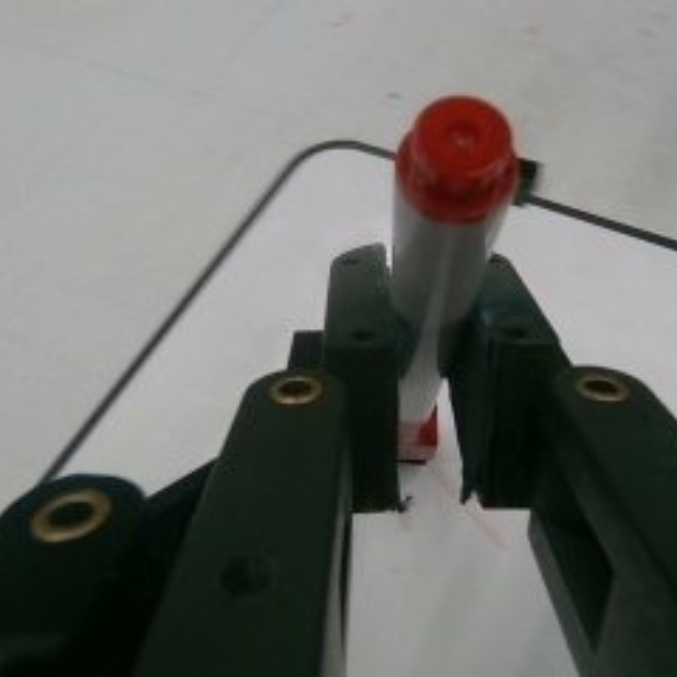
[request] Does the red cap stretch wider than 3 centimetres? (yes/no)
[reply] no
